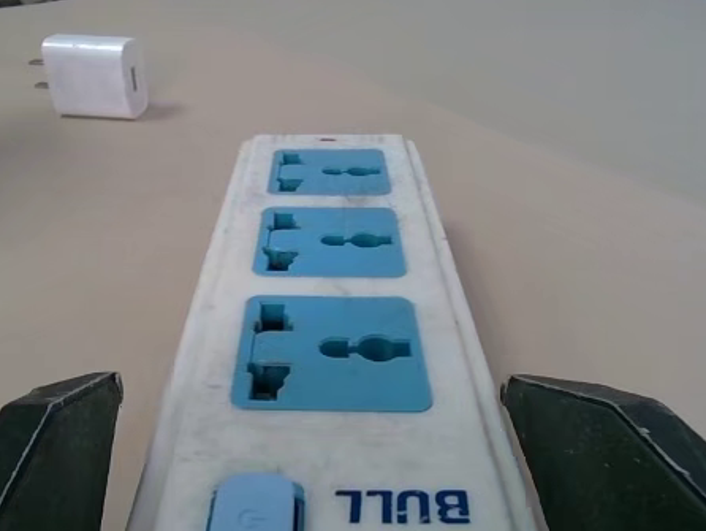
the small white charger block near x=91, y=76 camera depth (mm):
289
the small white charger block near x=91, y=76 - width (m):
0.046
